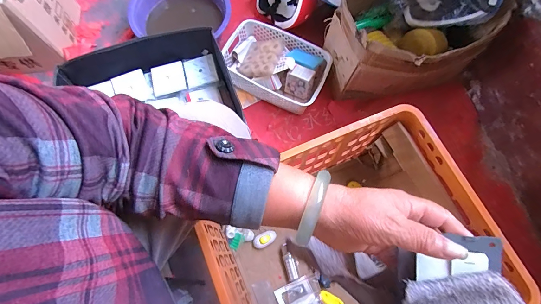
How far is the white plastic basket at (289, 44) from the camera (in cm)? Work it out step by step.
Edge pixels: (225, 43), (322, 87)
True size ≈ 31.3 cm
Apparent size = √((322 - 225)² + (87 - 43)²) = 107 px
Focal length ≈ 300 px
Distance from the camera = focal length · true size / apparent size = 300 · 31.3 / 107 = 87.8 cm
